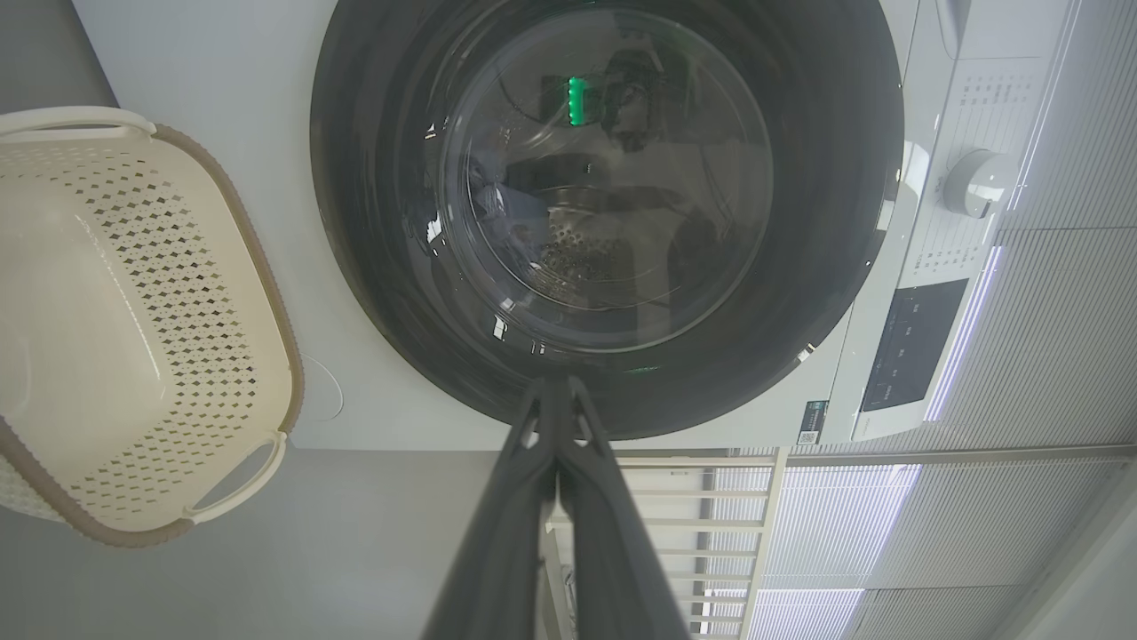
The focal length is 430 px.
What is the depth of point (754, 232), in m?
0.389
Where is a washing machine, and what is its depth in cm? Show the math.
Position in the image: (664, 198)
Endpoints: (323, 224), (996, 224)
Span in the image = 996 - 323 = 673 px
Actual span ≈ 61.8 cm
Distance from the camera = focal length * actual span / span in the image = 430 * 61.8 / 673 = 39.5 cm
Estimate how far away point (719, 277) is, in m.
0.416
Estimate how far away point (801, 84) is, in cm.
31.5
